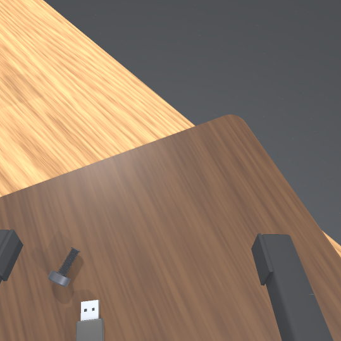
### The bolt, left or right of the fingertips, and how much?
left: 6.0cm

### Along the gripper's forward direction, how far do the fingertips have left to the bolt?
about 2.9cm

